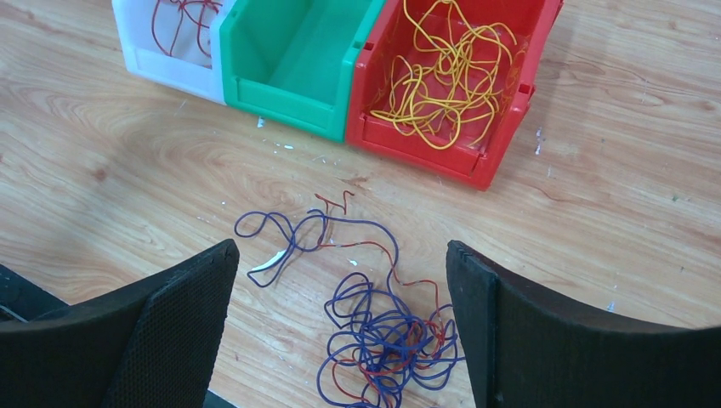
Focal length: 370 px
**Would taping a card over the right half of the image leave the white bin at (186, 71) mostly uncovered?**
yes

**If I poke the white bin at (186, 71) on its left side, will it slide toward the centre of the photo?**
yes

